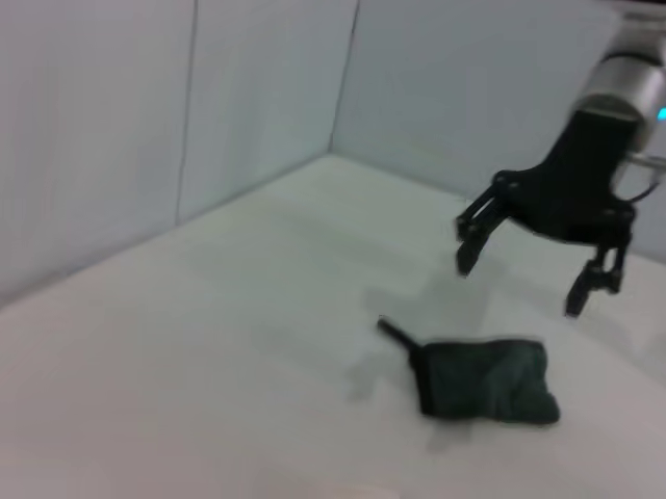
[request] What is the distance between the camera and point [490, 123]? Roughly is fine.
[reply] 87 centimeters.
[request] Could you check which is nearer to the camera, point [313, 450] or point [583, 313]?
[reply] Point [313, 450].
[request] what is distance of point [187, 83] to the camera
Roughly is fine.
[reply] 60 centimeters.
